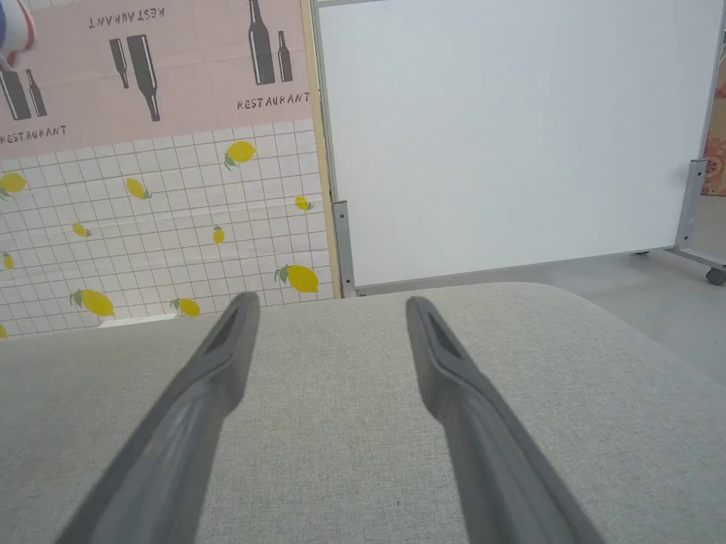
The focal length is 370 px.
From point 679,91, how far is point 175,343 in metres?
1.485

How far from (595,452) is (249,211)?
33.49 inches

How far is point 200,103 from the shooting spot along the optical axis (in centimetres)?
83.1

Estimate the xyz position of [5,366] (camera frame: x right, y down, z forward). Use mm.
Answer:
(-436, 117, 398)

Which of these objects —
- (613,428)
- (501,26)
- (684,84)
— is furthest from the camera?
(684,84)

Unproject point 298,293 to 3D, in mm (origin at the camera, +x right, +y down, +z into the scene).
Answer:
(-180, 61, 1025)

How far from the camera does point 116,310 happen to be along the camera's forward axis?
3.222 feet

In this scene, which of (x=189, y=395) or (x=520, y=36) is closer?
(x=189, y=395)

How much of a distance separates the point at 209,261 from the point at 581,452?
911 millimetres

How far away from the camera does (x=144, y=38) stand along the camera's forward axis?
759 millimetres

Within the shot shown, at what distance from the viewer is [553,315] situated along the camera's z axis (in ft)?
1.523

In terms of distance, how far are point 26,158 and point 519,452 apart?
3.820 ft

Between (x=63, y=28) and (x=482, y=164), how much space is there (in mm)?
1113

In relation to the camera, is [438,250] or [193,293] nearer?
[193,293]

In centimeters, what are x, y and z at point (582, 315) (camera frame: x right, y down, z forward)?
(25.8, 5.1, 46.9)

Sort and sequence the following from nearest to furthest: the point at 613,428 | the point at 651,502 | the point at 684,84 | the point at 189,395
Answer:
the point at 189,395 < the point at 651,502 < the point at 613,428 < the point at 684,84

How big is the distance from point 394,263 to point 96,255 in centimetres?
86.9

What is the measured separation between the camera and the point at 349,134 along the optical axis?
41.65 inches

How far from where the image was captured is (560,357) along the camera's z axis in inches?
14.97

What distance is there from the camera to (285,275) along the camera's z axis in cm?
101.2

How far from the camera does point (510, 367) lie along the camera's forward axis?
1.195 ft

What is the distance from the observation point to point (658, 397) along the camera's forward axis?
0.326 meters

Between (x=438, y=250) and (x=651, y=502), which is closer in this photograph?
(x=651, y=502)
